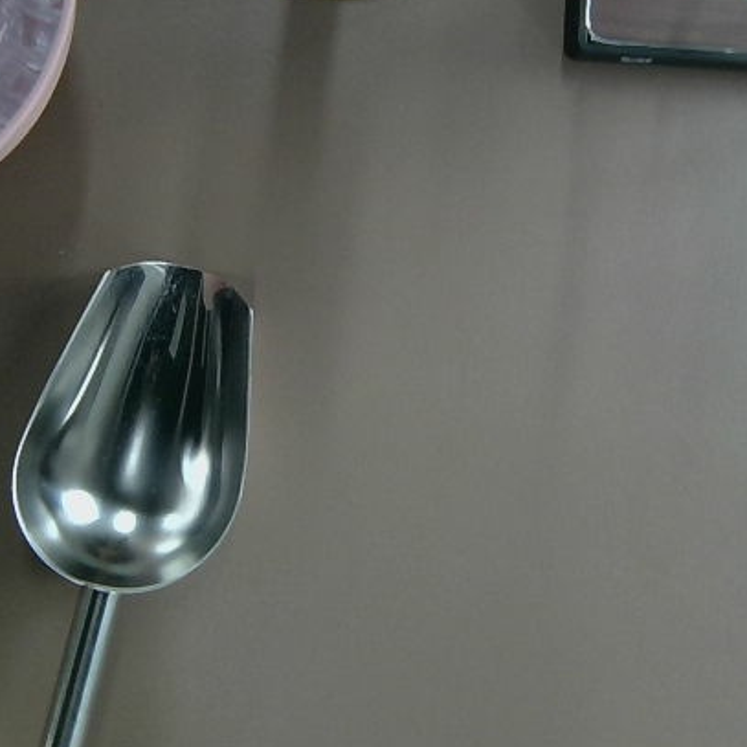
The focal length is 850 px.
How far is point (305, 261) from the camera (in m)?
0.418
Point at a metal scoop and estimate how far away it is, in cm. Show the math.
Pixel: (140, 434)
Edge pixels: (12, 470), (205, 556)
Span in pixels = sqrt((205 - 12)^2 + (556 - 470)^2) = 211 px
True span: about 9.3 cm
Distance from the camera = focal length * true span / span in pixels = 850 * 9.3 / 211 = 37.5 cm
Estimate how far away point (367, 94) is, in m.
0.422
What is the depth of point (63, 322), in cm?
40.3
